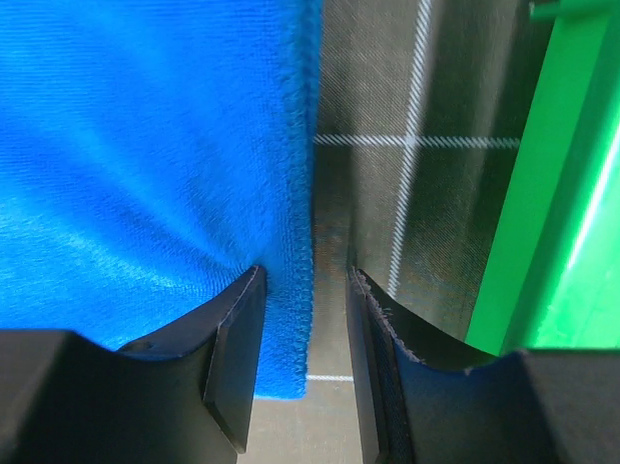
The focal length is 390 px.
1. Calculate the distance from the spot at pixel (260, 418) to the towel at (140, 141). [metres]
0.140 metres.
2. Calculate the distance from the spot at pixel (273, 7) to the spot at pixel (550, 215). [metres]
0.092 metres.
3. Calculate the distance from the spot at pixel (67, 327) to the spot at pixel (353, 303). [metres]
0.122 metres.
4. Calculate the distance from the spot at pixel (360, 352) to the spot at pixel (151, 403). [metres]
0.072 metres.
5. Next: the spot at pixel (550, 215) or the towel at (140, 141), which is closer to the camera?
The spot at pixel (550, 215).
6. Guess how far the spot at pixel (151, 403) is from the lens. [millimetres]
52 millimetres.
